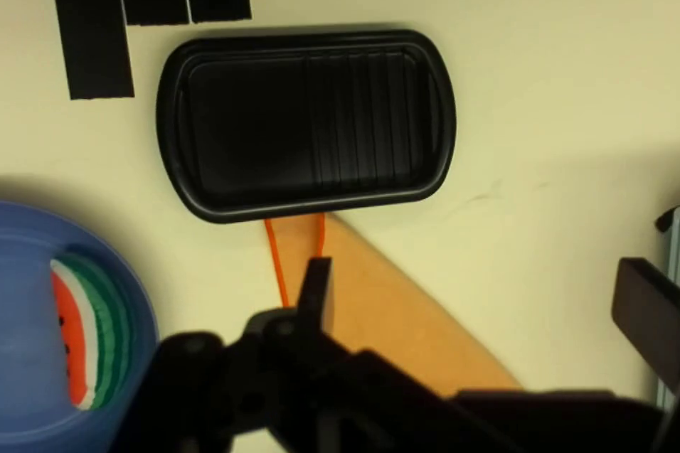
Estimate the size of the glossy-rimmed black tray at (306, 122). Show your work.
Physical size ≈ 26.1 cm
Edges: (158, 133), (455, 119)
Size in pixels = √((455 - 158)² + (133 - 119)²) = 297 px
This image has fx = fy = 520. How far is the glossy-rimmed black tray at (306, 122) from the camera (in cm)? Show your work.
Depth = focal length × physical size / size in pixels = 520 × 26.1 / 297 = 45.7 cm
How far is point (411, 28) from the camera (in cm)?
48.4
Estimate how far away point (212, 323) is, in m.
0.49
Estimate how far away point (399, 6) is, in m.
0.48
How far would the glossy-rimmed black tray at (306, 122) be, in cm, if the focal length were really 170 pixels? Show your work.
Depth = focal length × physical size / size in pixels = 170 × 26.1 / 297 = 14.9 cm
